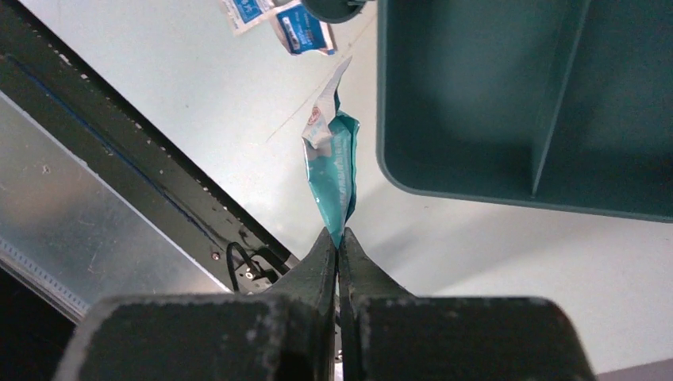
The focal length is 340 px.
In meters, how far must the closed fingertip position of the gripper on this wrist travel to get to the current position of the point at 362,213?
0.21

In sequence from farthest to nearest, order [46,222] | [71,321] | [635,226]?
[71,321] → [46,222] → [635,226]

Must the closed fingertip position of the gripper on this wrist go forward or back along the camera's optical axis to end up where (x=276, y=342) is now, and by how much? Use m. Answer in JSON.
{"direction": "back", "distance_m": 0.117}

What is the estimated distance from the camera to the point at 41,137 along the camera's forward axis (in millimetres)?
446

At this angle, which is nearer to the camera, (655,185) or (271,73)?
(655,185)

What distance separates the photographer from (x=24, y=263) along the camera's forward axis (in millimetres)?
631

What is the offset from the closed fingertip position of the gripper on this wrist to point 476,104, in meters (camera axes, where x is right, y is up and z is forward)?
(0.071, 0.062, 0.025)

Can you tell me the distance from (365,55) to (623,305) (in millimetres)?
338

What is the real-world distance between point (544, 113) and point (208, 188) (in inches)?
14.06

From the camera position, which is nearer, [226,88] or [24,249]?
[226,88]

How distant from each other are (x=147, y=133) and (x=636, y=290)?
52.9 centimetres

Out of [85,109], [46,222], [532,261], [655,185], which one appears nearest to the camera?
[655,185]

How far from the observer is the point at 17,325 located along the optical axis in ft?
2.16

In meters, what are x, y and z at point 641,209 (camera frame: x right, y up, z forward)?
(0.140, -0.008, 0.156)

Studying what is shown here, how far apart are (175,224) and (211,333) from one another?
468 mm

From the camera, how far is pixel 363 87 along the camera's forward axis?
293 millimetres

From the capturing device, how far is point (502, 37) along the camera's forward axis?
0.16 meters

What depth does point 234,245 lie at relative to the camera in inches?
17.05

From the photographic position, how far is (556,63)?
149 millimetres

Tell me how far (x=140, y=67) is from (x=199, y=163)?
0.11m

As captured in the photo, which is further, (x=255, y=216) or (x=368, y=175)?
(x=255, y=216)

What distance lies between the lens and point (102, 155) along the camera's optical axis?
428mm

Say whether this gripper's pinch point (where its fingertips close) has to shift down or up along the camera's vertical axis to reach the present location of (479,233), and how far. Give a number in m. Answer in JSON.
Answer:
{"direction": "down", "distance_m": 0.024}

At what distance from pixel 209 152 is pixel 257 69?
118mm

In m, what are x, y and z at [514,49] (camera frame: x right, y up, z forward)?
(0.081, 0.066, 0.157)

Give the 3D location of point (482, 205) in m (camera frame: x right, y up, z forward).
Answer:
(0.132, -0.013, 0.315)

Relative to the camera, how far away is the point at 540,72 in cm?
15.8
